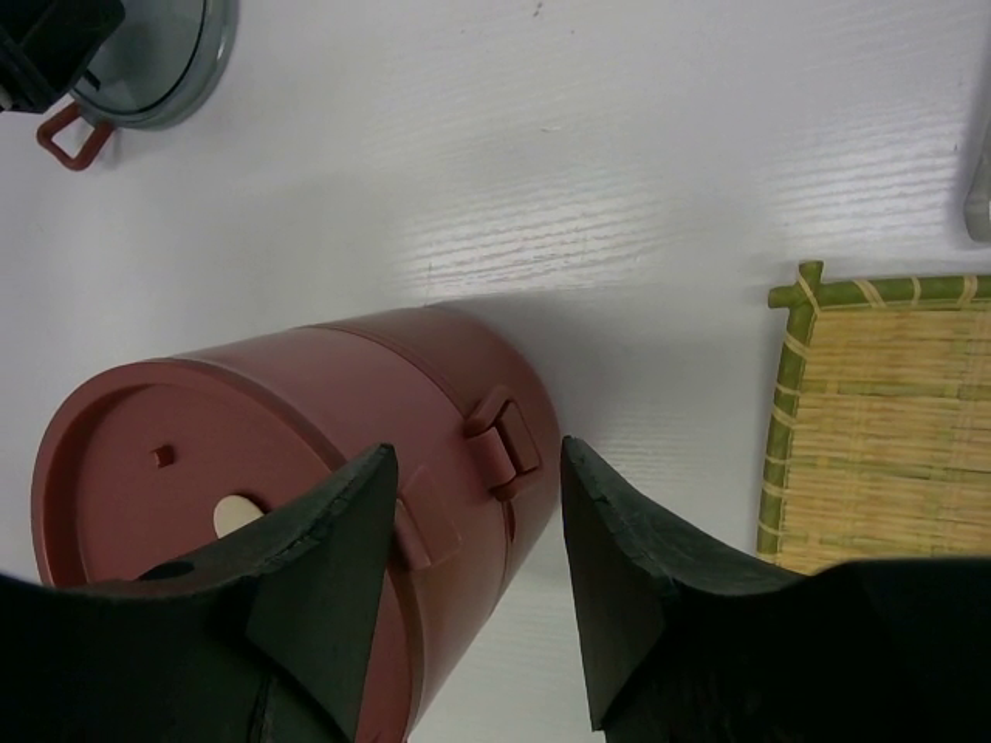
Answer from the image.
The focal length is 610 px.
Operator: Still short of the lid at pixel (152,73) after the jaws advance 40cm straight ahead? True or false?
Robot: false
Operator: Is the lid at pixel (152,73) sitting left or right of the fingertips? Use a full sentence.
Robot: Relative to my fingers, the lid at pixel (152,73) is on my left.
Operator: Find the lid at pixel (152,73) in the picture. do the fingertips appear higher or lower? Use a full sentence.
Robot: In the picture, the fingertips appear lower than the lid at pixel (152,73).
